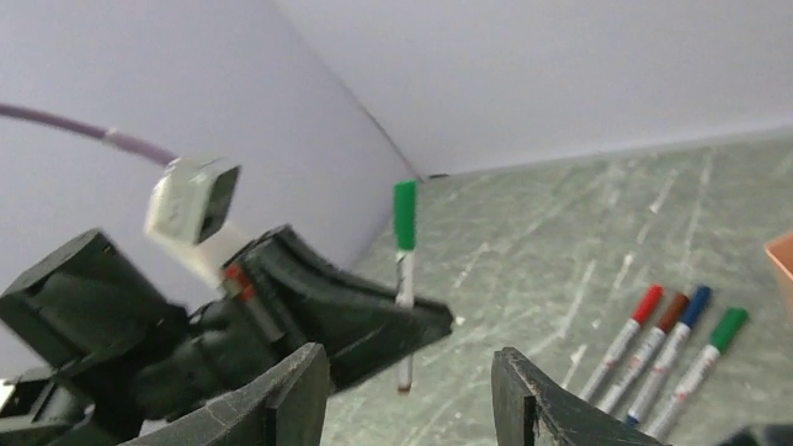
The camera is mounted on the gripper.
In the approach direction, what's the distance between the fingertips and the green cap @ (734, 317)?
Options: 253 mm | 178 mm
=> 178 mm
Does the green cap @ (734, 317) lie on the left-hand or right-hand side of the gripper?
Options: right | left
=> right
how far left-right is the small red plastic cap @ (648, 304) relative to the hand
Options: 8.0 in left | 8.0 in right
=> 8.0 in right
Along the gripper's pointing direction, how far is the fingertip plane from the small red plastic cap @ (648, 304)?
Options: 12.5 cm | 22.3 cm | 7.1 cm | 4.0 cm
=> 22.3 cm
